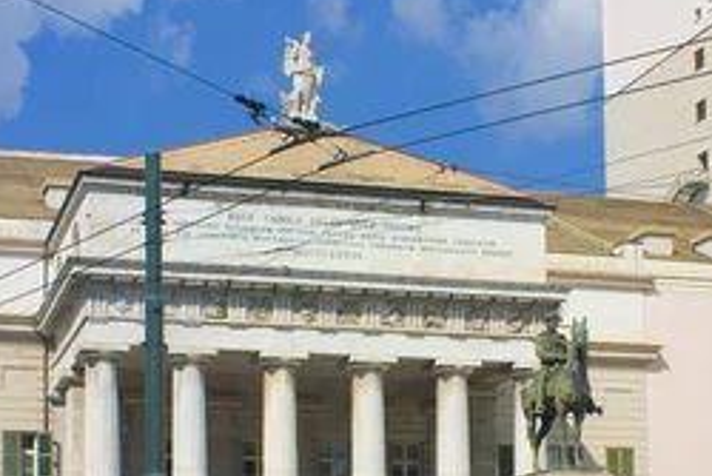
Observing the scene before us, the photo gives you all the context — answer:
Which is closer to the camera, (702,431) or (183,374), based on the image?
(183,374)

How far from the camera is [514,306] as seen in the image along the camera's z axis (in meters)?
63.9

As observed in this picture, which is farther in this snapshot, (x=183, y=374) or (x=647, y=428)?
(x=647, y=428)

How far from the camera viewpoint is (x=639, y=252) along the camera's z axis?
7319 cm

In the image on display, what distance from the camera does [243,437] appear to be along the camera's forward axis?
67.2 m

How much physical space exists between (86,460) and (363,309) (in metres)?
10.2

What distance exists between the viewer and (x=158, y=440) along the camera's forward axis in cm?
2889

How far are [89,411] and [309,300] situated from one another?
7927 millimetres

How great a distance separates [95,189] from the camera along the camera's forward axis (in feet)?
198

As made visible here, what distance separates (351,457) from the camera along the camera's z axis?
6357cm

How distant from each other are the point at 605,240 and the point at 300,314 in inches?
815

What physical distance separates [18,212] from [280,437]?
58.2 feet

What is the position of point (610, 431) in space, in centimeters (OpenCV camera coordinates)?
(975, 741, 7124)

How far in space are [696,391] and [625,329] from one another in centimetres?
389

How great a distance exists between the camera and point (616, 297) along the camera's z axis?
237ft

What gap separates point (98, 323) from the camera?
193 feet

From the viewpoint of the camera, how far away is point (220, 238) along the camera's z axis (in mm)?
60928

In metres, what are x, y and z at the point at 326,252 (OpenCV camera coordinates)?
(-0.98, 0.48, 62.16)

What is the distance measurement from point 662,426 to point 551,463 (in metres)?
35.0

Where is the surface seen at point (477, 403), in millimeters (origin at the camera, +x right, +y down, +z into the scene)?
(4344, 5934, 67156)
